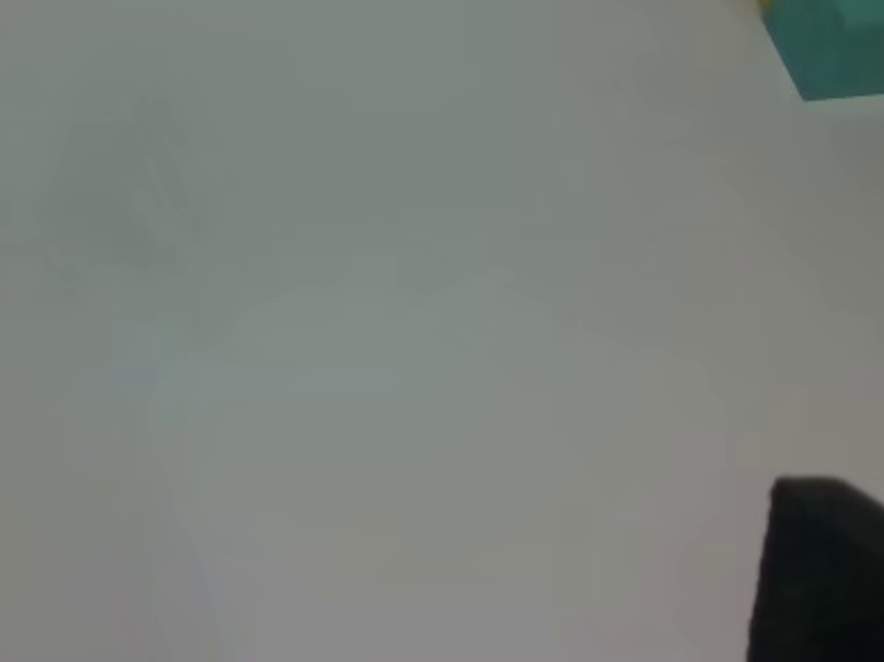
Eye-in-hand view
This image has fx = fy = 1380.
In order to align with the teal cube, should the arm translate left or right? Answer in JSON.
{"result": "right"}

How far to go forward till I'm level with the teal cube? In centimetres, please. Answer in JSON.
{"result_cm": 32.4}

